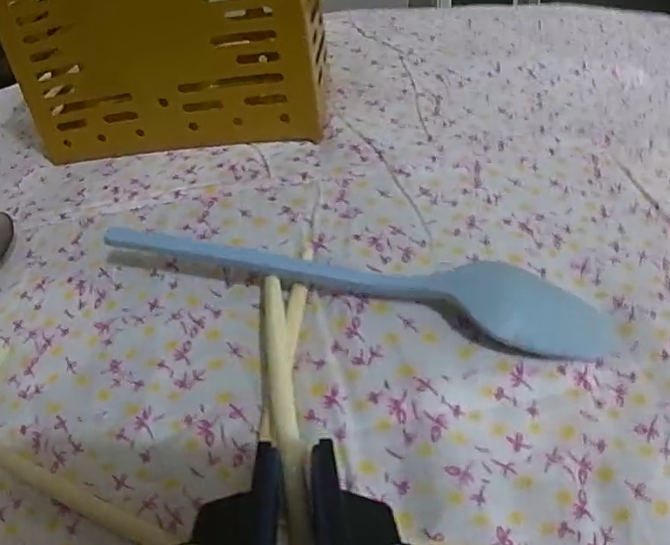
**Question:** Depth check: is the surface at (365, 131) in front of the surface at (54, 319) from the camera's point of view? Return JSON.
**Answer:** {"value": false}

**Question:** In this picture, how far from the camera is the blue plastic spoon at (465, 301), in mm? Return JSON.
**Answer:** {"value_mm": 158}

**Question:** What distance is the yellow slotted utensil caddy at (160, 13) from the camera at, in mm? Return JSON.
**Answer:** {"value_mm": 202}

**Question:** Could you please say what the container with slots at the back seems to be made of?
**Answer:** It seems to be made of plastic.

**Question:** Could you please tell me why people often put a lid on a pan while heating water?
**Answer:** A lid keeps heat and steam in, so the water boils sooner.

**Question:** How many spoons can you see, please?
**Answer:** There is one spoon in view.

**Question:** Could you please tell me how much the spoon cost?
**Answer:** I'm sorry, but the photo doesn't show what the spoon cost.

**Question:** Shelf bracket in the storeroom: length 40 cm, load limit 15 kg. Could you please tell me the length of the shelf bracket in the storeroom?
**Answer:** It is 40 cm.

